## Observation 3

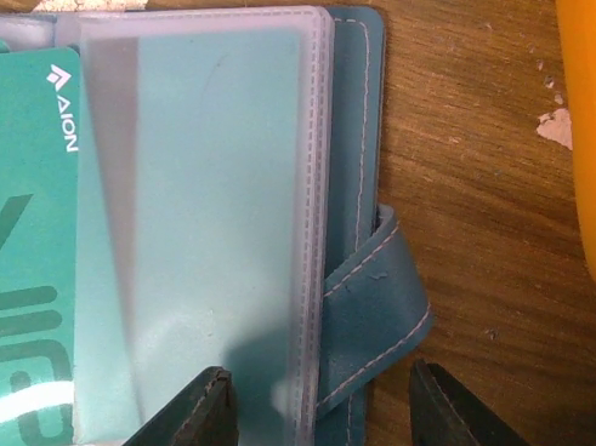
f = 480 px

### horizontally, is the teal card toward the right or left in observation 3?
left

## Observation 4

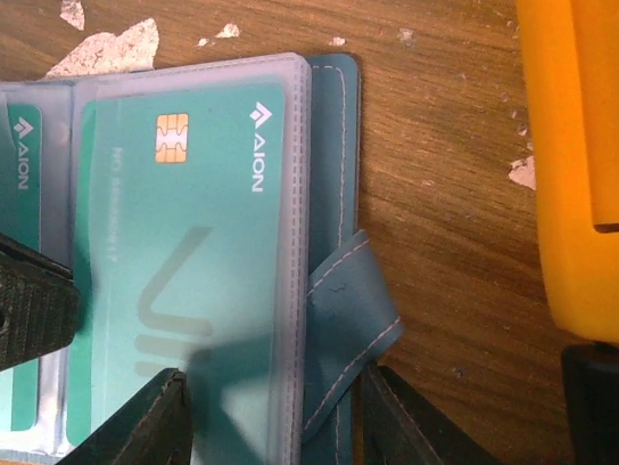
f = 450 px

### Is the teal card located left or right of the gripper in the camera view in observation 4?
left

